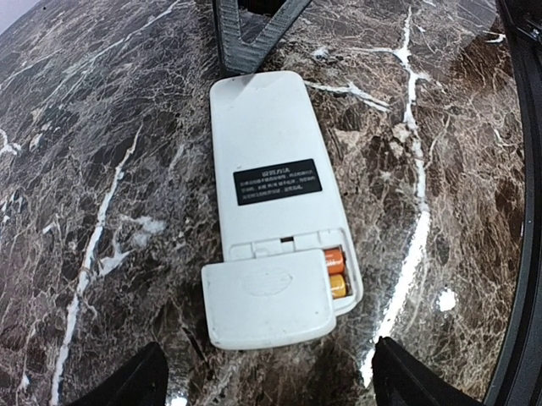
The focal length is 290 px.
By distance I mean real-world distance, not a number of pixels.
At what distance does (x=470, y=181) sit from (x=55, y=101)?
30.9cm

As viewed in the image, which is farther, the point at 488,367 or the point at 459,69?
the point at 459,69

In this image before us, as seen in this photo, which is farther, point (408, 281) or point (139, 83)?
point (139, 83)

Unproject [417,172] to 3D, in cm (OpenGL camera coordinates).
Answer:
(8.5, 1.7, -14.5)

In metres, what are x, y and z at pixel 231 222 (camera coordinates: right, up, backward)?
(-0.013, -0.007, -0.120)

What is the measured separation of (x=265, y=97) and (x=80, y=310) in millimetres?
149

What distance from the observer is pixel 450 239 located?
5.08 inches

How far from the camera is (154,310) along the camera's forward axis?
0.123 m

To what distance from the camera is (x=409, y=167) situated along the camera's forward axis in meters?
0.147

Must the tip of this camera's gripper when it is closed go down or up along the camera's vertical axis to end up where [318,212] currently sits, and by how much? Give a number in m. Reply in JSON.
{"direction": "up", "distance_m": 0.050}

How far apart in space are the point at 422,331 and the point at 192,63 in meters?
0.217

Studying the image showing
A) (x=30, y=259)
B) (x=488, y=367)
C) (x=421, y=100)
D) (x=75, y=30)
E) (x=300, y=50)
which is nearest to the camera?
(x=488, y=367)

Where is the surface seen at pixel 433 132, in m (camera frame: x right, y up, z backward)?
(0.105, 0.045, -0.156)

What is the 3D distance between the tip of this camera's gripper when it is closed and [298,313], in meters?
0.020

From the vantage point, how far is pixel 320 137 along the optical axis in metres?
0.136

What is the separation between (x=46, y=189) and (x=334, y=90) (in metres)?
0.199

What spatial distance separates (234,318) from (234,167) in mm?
65

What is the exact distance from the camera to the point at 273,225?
11.8 cm

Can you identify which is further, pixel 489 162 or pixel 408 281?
pixel 489 162

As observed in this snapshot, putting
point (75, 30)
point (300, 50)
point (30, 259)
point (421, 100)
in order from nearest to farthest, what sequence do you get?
point (30, 259)
point (421, 100)
point (300, 50)
point (75, 30)

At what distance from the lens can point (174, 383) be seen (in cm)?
10.9

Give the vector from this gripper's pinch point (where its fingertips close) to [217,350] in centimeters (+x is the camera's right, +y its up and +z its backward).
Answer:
(-2.3, -1.0, -2.3)

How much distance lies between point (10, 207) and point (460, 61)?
36.8cm

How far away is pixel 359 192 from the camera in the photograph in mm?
142

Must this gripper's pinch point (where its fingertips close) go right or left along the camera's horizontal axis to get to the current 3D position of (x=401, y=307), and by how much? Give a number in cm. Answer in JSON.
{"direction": "right", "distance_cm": 6.1}

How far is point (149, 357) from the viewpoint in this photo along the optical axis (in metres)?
0.080

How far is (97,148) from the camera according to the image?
163 millimetres
